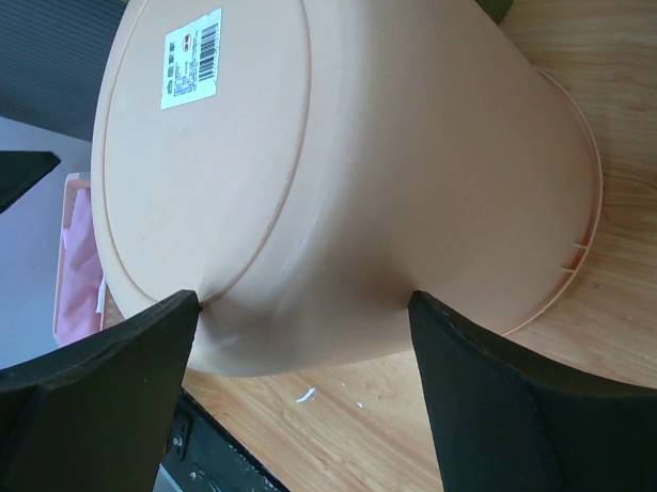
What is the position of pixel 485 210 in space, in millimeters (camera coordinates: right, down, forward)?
(58, -13, 153)

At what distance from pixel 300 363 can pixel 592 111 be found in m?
0.276

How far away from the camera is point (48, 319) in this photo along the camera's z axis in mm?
774

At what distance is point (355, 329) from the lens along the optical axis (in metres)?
0.143

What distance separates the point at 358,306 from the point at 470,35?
9.9 cm

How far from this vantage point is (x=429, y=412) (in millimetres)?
124

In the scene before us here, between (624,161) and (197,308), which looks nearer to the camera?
(197,308)

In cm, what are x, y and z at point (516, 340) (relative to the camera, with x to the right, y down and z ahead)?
(14.1, 7.2, 31.3)

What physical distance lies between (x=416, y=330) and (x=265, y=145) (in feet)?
0.258

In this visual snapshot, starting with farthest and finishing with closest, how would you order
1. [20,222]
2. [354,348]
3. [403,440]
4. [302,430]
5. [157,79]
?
[20,222], [302,430], [403,440], [157,79], [354,348]

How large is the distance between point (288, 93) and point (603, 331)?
269 millimetres

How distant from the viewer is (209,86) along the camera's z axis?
0.156 m

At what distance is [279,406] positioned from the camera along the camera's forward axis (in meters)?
0.473

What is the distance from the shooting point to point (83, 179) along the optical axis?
0.673 metres

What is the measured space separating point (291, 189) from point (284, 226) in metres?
0.011

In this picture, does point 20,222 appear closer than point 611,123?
No

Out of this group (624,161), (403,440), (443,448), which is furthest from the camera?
(403,440)

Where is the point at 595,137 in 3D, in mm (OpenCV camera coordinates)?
(184, -75, 287)

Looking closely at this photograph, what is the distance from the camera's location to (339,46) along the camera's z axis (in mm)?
119

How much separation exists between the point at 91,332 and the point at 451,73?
24.86 inches

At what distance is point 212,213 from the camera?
14.8 centimetres

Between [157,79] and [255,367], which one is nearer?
[255,367]

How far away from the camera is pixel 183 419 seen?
0.589m
